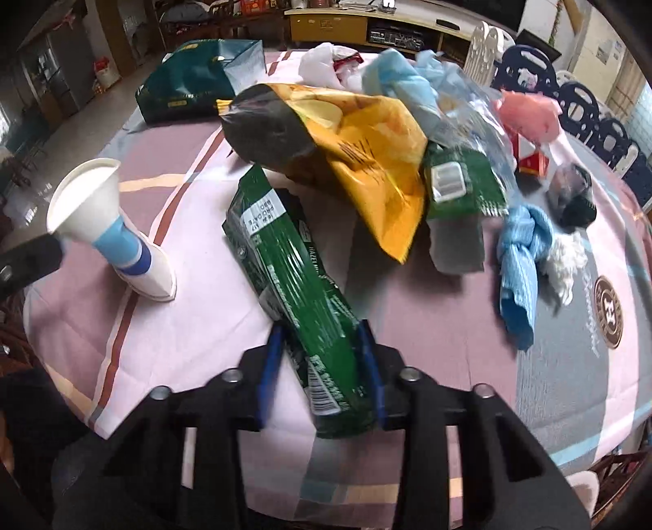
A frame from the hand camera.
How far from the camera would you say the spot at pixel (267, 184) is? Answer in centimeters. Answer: 12.3 cm
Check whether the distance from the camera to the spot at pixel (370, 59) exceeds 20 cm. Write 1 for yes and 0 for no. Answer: 1
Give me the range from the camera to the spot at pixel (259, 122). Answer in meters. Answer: 0.108 m
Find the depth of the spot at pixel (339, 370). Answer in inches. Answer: 4.1 in
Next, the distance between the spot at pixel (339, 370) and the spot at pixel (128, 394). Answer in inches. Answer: 5.5 in
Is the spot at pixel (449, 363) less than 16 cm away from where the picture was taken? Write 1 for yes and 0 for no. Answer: 1
